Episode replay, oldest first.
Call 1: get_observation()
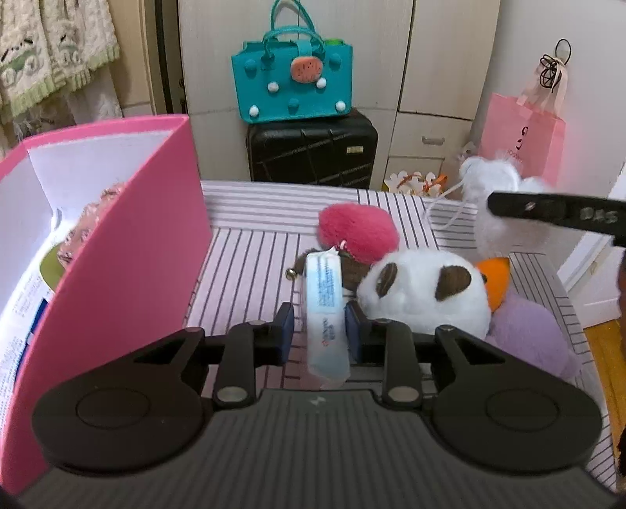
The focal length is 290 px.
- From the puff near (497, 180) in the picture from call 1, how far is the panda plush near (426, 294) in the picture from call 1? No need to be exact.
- The Euclidean distance from the puff near (497, 180) in the picture from call 1 to the panda plush near (426, 294) in the picture from call 1 measures 123 millimeters.
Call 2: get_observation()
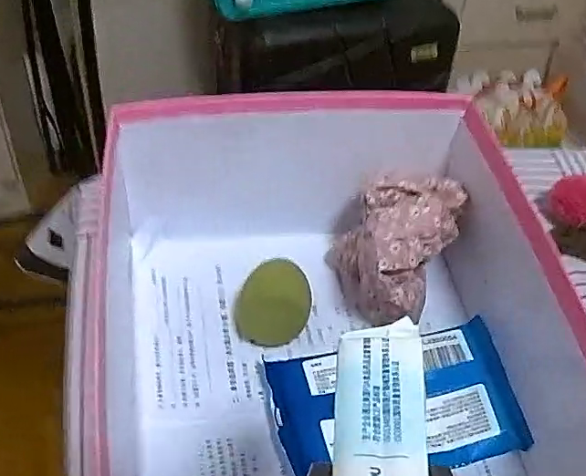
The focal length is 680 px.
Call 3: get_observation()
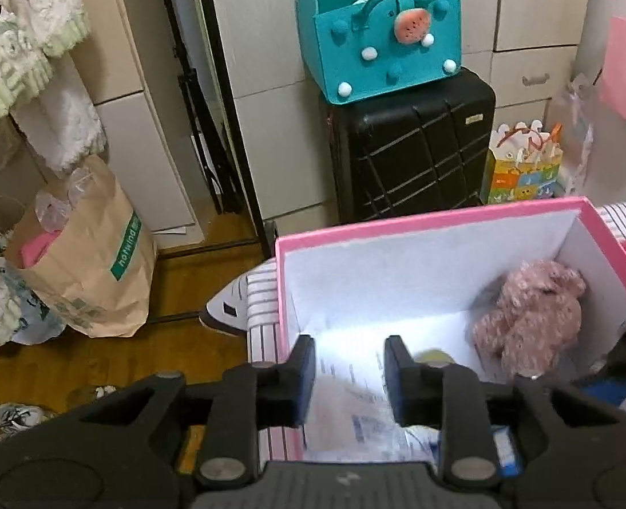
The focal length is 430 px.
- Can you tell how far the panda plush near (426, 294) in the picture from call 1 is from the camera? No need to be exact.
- The distance from the camera to the panda plush near (426, 294) in the picture from call 1 is 132 millimeters.
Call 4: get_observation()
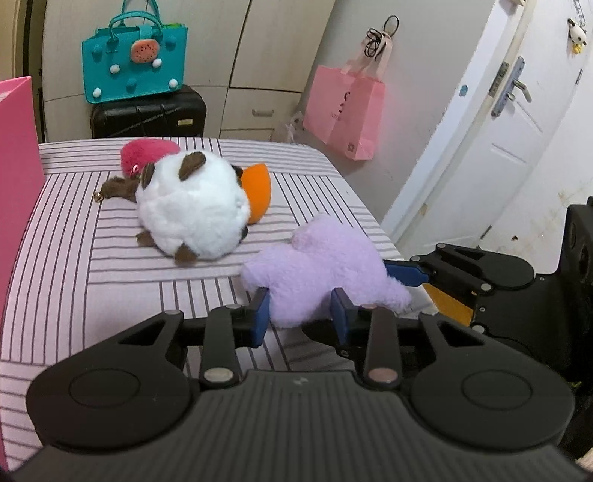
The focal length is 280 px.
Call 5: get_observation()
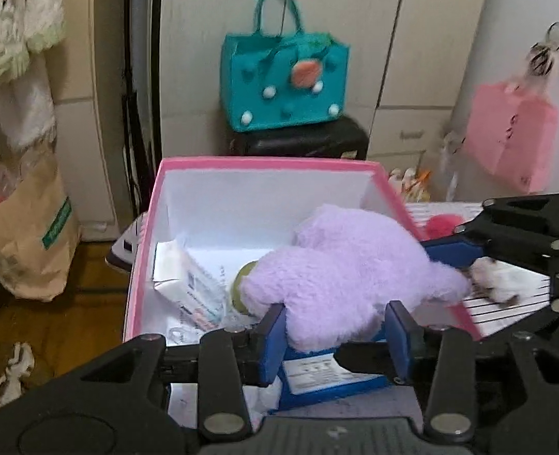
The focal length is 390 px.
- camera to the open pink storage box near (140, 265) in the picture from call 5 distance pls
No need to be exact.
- From where the picture was taken, the open pink storage box near (140, 265) in the picture from call 5 is about 228 millimeters away.
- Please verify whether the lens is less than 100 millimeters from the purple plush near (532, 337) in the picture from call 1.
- nope
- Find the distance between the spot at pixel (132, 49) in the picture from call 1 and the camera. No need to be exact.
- The spot at pixel (132, 49) in the picture from call 1 lies at roughly 685 millimeters from the camera.
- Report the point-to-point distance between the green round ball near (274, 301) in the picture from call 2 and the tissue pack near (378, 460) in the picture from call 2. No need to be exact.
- The straight-line distance between the green round ball near (274, 301) in the picture from call 2 and the tissue pack near (378, 460) in the picture from call 2 is 232 millimeters.
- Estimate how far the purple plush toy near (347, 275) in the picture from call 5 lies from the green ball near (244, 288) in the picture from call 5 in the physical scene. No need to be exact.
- Between the green ball near (244, 288) in the picture from call 5 and the purple plush toy near (347, 275) in the picture from call 5, the distance is 45 millimeters.
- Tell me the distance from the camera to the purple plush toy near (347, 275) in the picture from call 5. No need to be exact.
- The z-distance from the camera to the purple plush toy near (347, 275) in the picture from call 5 is 167 millimeters.
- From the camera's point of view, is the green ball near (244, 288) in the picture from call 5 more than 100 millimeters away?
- yep
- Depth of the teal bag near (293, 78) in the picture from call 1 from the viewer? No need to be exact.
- Measured from the camera, the teal bag near (293, 78) in the picture from call 1 is 619 millimeters away.
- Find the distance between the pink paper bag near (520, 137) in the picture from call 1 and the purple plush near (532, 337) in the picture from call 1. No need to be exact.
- Measured in 3D, the distance from the pink paper bag near (520, 137) in the picture from call 1 to the purple plush near (532, 337) in the picture from call 1 is 773 millimeters.
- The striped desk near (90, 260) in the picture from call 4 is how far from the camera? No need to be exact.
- The distance between the lens and the striped desk near (90, 260) in the picture from call 4 is 164 millimeters.
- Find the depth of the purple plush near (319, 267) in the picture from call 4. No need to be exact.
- Measured from the camera, the purple plush near (319, 267) in the picture from call 4 is 169 millimeters away.
